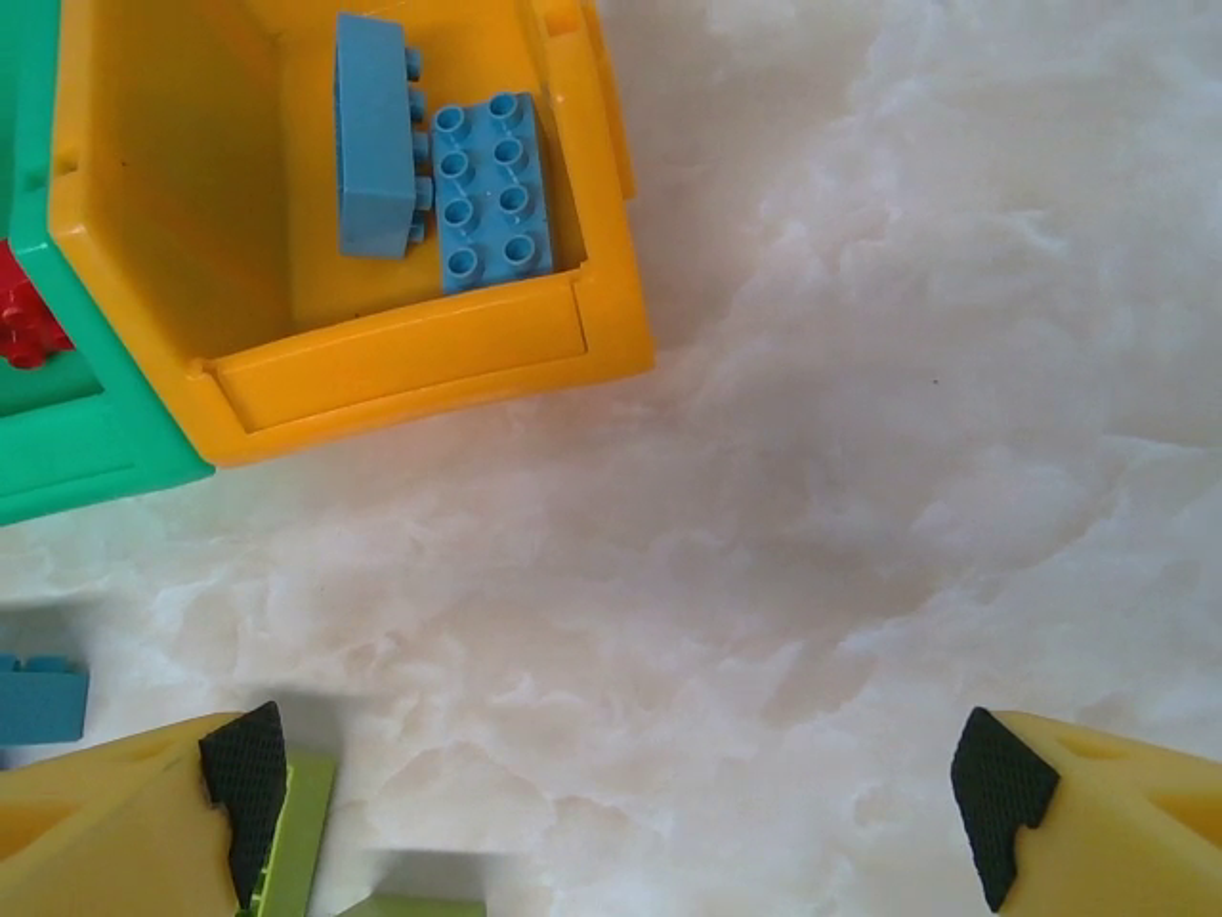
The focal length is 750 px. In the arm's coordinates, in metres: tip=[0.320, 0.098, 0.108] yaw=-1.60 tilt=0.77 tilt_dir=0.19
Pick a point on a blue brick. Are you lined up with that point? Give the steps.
Blue brick: pixel (493, 228)
Where the gripper would land, going straight down: (697, 722)
Offset right in the picture ≈ -0.049 m
Offset up in the picture ≈ 0.132 m
Picture right, in the arm's axes = (cos(yaw), sin(yaw)) = (cos(-1.60), sin(-1.60)) = (-0.029, -1.000)
Picture up, in the arm's axes = (-sin(yaw), cos(yaw)) = (1.000, -0.029)
Move = offset right × picture right + offset up × picture up = -0.049 × (-0.029, -1.000) + 0.132 × (1.000, -0.029) = (0.133, 0.045) m
New position = tip + move = (0.320, 0.098) + (0.133, 0.045) = (0.453, 0.143) m
Length of the move = √(0.133² + 0.045²) = 0.140 m
Lined up (within 0.02 m)? 0.140 ≥ 0.02, so no
